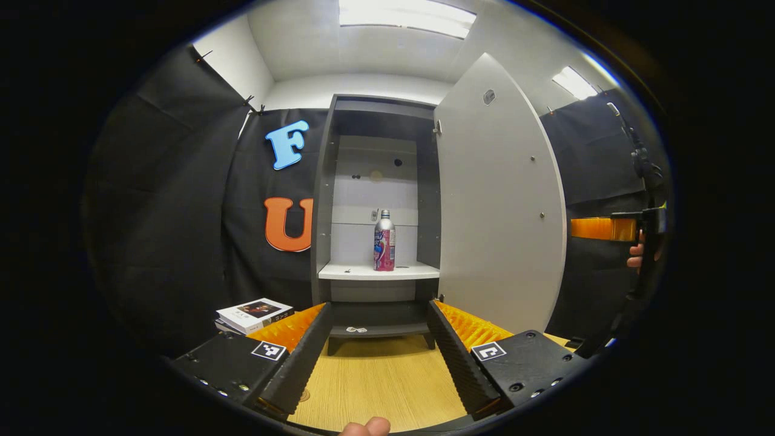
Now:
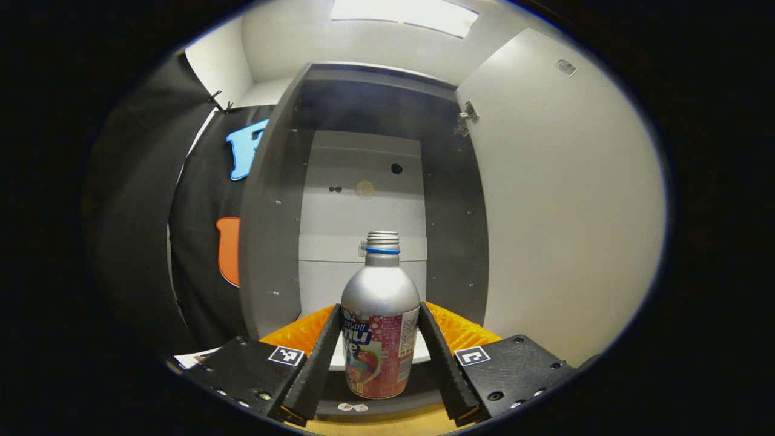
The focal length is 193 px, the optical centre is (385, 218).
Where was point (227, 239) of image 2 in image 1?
[274, 213]
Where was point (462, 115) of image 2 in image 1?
[434, 130]
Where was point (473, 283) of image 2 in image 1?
[437, 234]
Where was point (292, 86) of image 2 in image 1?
[328, 117]
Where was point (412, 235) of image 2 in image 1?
[408, 208]
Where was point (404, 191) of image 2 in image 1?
[403, 178]
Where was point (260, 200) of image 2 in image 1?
[321, 184]
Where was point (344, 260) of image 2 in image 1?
[361, 223]
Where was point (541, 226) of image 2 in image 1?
[462, 198]
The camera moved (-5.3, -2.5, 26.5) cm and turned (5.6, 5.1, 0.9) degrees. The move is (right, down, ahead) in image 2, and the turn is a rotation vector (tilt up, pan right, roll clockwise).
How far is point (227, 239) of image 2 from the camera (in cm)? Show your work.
Match in image 1: (274, 213)
Lens distortion: too large to triangulate
Estimated depth ≈ 51.6 cm
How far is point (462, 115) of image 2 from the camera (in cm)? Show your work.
Match in image 1: (434, 130)
Lens distortion: too large to triangulate
Estimated depth ≈ 33.3 cm
